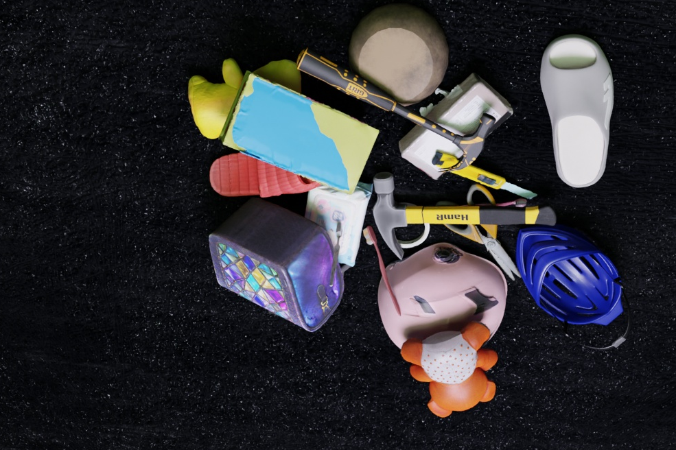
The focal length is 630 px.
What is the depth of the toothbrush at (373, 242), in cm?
116.4
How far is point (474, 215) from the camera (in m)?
1.106
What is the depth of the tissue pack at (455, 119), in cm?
105.4
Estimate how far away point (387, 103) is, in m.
0.965
